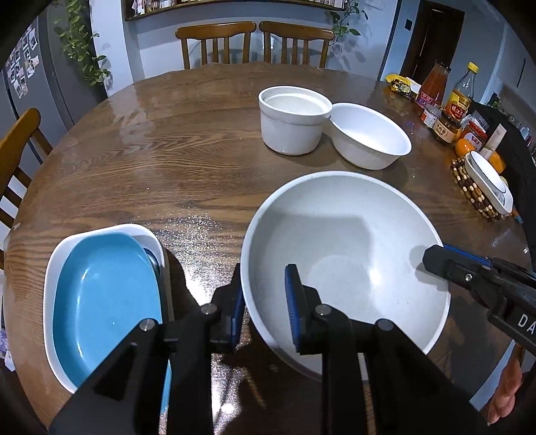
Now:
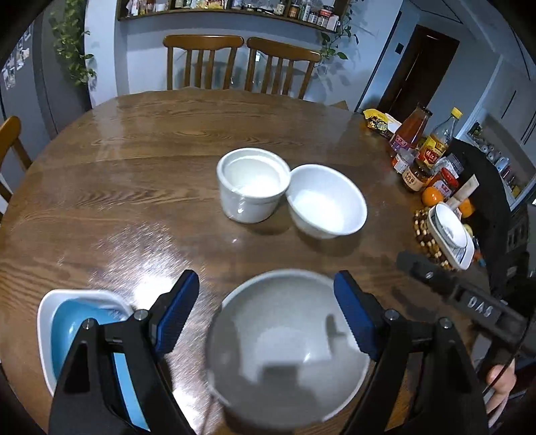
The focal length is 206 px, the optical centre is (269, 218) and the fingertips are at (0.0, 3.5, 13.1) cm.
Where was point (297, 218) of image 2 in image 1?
[346, 141]
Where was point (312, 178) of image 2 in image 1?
[352, 114]
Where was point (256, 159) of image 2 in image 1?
[294, 96]
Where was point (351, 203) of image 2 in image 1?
[394, 135]
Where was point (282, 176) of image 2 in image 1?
[324, 107]
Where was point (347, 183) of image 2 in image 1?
[385, 120]
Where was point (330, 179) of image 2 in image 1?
[368, 116]
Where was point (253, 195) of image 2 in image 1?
[299, 114]
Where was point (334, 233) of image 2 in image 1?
[385, 153]
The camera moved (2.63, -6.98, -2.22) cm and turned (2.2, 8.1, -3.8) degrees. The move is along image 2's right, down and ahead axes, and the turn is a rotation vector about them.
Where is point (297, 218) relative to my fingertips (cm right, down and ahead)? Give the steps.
Same point in image 1: (346, 141)
Lens distortion: too large to triangulate
Depth by eye ~ 24.5 cm
Right of the camera = (x - centre x) * depth / focal length = (297 - 269) * 24.5 / 206 = 3.3 cm
Down from the camera = (y - centre y) * depth / focal length = (218 - 218) * 24.5 / 206 = 0.0 cm
From the fingertips = (right, down, depth) - fingertips = (3.3, 0.0, 24.5) - (0.0, 3.5, 13.1) = (3.3, -3.5, 11.4) cm
Would the fingertips close on that exact spot? no
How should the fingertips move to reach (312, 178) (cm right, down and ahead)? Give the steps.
Same point in image 1: (352, 114)
Lens distortion: too large to triangulate
Depth by eye ~ 29.6 cm
Right of the camera ~ 6.4 cm
Down from the camera ~ -6.0 cm
From the fingertips = (right, down, depth) - fingertips = (6.4, -6.0, 29.6) - (0.0, 3.5, 13.1) = (6.4, -9.5, 16.5) cm
Would the fingertips close on that exact spot? no
